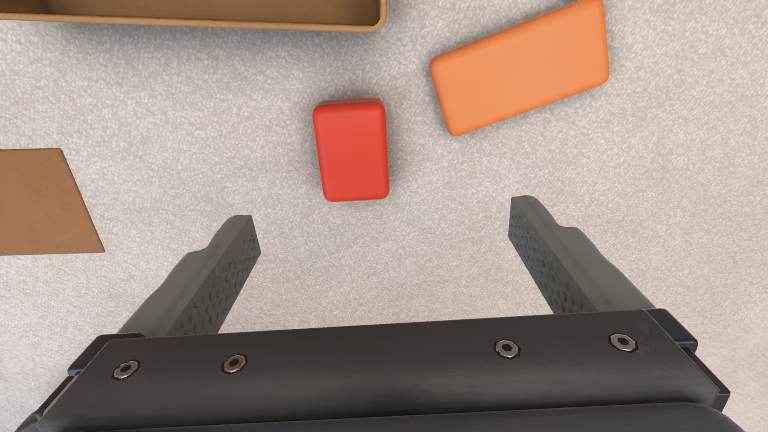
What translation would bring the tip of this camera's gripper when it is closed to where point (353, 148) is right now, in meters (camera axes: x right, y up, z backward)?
(-0.028, 0.069, -0.196)

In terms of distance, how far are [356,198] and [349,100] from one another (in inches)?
3.80

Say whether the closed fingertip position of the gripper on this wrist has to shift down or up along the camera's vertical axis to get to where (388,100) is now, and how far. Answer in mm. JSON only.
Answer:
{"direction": "up", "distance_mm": 120}

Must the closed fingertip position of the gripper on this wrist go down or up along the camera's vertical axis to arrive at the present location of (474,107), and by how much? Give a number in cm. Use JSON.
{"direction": "up", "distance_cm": 10.9}

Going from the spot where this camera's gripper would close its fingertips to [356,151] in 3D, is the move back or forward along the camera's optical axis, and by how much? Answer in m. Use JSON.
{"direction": "forward", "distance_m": 0.197}

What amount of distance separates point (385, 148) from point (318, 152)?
65 millimetres

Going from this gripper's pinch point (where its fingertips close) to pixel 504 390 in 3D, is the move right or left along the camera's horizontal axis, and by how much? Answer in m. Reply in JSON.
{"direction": "right", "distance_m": 0.021}

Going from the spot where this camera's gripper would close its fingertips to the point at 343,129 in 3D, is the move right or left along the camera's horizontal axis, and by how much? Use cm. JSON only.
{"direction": "left", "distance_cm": 3.7}

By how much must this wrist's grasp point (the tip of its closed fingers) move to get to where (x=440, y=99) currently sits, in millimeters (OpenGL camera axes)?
(55, 116, -197)

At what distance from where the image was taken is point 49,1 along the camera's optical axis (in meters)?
0.330

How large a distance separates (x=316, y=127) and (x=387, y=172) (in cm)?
8.2

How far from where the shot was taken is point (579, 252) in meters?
0.116

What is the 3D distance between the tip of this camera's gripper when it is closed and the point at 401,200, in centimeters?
26.3

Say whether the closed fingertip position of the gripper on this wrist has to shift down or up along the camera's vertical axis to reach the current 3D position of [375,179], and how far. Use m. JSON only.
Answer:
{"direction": "up", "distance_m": 0.041}

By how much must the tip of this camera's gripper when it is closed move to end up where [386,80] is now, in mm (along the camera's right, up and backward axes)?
(3, 137, -203)

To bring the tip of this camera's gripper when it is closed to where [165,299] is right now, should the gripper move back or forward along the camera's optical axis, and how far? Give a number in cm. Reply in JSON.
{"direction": "back", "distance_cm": 5.4}

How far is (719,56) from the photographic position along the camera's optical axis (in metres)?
0.362

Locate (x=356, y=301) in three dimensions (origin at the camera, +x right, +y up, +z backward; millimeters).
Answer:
(-36, -112, -490)

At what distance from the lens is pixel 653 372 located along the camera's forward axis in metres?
0.062

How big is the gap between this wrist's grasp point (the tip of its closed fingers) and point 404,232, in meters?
0.282
